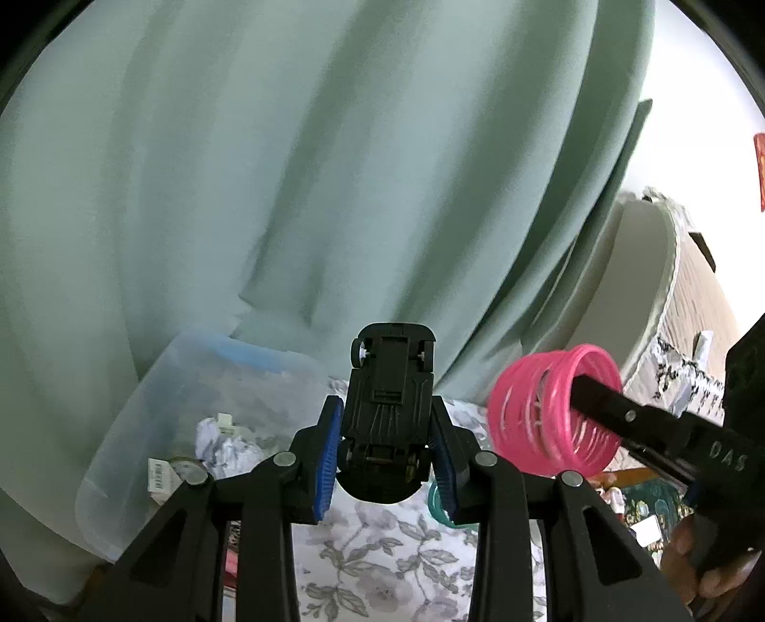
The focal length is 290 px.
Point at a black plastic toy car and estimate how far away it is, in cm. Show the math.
Pixel: (390, 393)
Edge pixels: (344, 411), (430, 415)
Apparent size = sqrt((430 - 344)^2 + (415 - 411)^2) = 86 px
True size ≈ 3.3 cm
Distance from the camera = focal length * true size / apparent size = 290 * 3.3 / 86 = 11.1 cm
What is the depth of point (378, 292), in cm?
46.0
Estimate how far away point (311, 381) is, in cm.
35.9
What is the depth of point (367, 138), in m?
0.298
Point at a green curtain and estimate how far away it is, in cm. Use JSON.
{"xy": [287, 168], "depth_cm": 35.2}
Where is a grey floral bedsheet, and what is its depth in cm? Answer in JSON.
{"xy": [383, 565], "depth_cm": 29.3}
